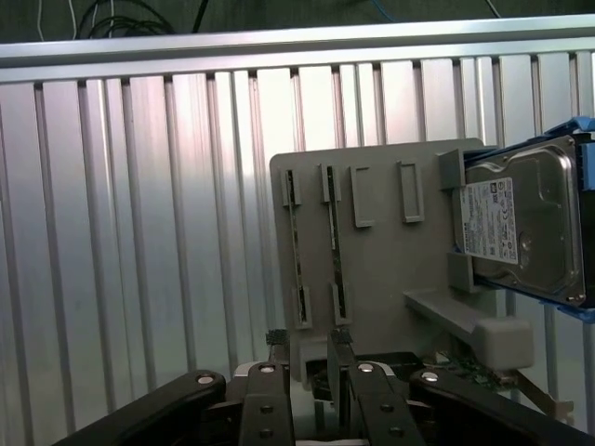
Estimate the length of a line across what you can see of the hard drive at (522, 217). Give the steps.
Physical span ~ 10.3 cm
Endpoints: (522, 145), (524, 292)
Span in the image = sqrt((524 - 522)**2 + (292 - 145)**2) = 147 px
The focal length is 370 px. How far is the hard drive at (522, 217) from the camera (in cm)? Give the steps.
Depth = focal length * physical span / span in the image = 370 * 10.3 / 147 = 25.9 cm
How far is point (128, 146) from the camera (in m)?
0.345
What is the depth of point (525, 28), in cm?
35.8
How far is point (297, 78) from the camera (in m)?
0.354
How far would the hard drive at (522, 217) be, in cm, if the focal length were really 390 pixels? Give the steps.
Depth = focal length * physical span / span in the image = 390 * 10.3 / 147 = 27.3 cm
